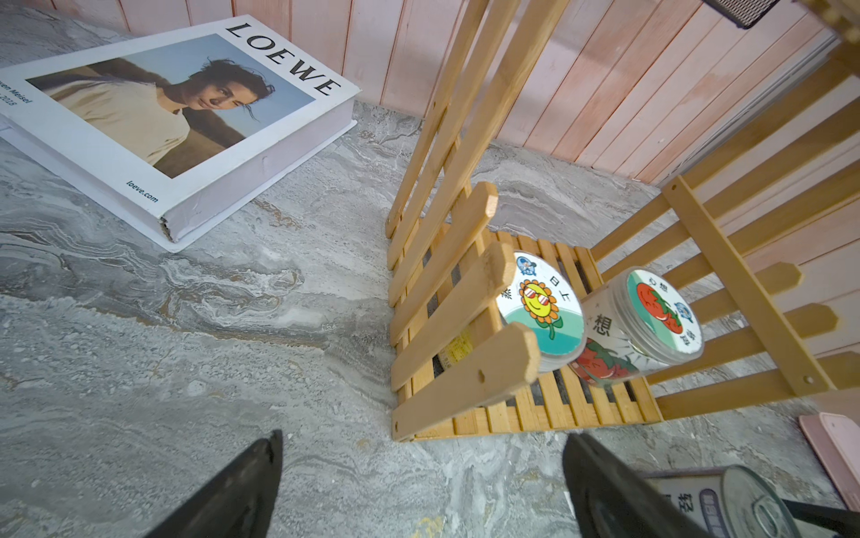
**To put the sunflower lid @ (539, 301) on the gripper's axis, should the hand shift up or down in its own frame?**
Move down.

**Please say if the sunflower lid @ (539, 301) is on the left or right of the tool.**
Going by the photo, right.

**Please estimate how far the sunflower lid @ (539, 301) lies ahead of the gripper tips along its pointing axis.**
It's 11.4 cm.

